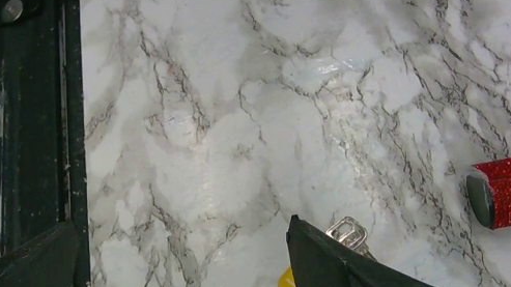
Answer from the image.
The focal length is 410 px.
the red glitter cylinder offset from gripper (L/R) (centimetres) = right 17.1
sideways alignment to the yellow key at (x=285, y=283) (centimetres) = right 6.7
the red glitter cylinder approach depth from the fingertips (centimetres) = 5.8
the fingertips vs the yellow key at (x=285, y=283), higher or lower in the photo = higher
